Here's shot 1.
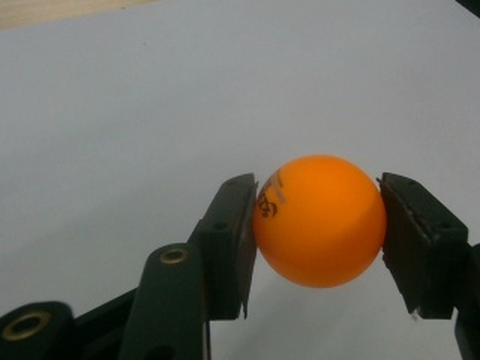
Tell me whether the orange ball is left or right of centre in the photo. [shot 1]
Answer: right
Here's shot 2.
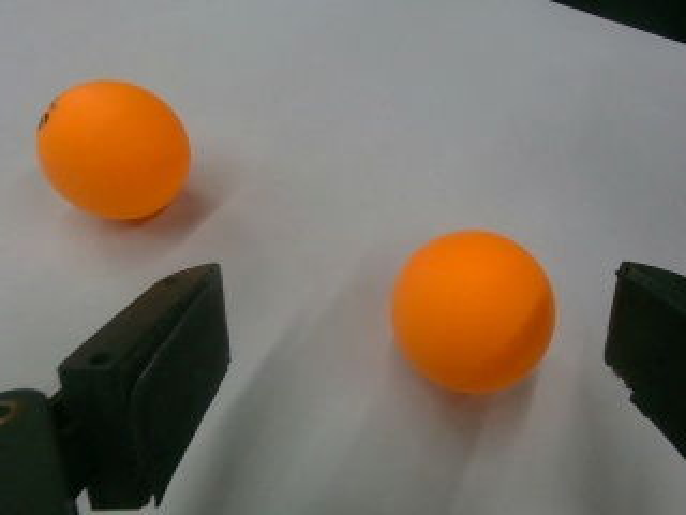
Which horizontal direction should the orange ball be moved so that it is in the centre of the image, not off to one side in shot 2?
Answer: left
